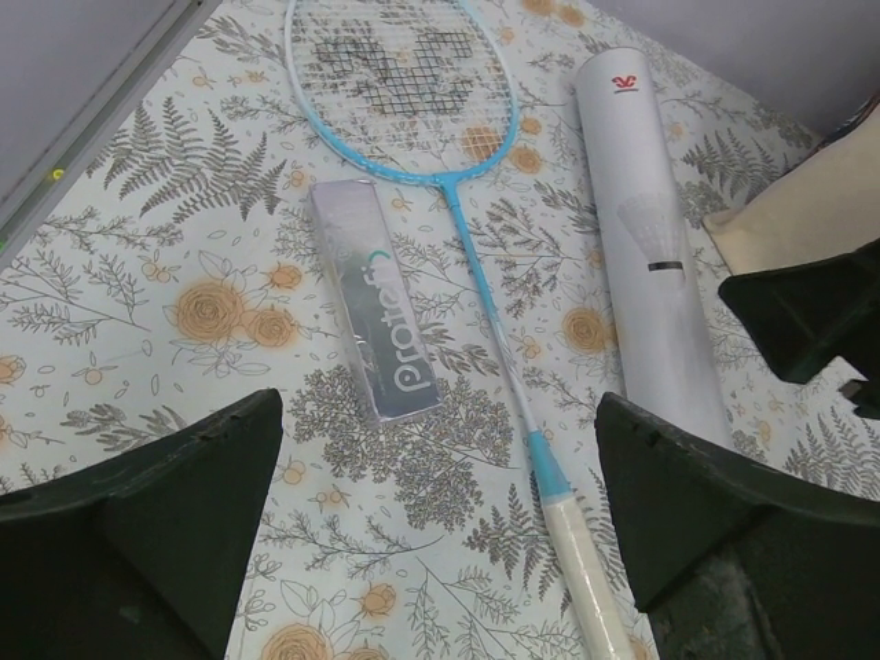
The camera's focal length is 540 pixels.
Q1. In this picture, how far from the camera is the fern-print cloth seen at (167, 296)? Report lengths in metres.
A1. ~0.349 m

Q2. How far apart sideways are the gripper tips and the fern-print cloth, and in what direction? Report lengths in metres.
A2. left by 0.179 m

